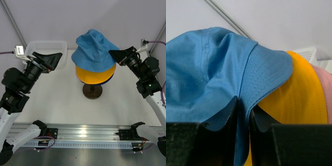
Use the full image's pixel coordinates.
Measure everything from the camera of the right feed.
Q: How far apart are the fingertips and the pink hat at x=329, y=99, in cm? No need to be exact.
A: The pink hat at x=329, y=99 is 10 centimetres away.
